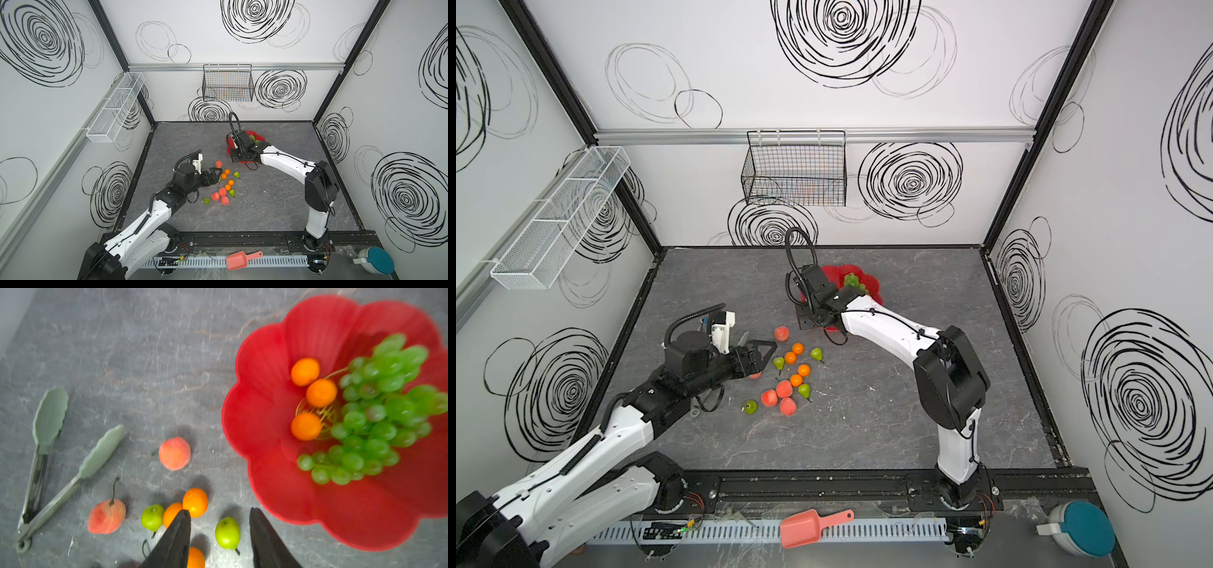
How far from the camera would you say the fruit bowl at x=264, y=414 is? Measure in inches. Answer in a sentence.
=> The fruit bowl at x=264, y=414 has a depth from the camera of 8.7 inches.
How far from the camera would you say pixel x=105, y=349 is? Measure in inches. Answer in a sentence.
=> Pixel x=105, y=349 has a depth from the camera of 11.5 inches.
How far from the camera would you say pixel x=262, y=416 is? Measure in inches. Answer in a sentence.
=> Pixel x=262, y=416 has a depth from the camera of 8.6 inches.
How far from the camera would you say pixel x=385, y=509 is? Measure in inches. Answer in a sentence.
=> Pixel x=385, y=509 has a depth from the camera of 6.3 inches.
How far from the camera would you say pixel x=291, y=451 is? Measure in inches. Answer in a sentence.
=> Pixel x=291, y=451 has a depth from the camera of 8.4 inches.
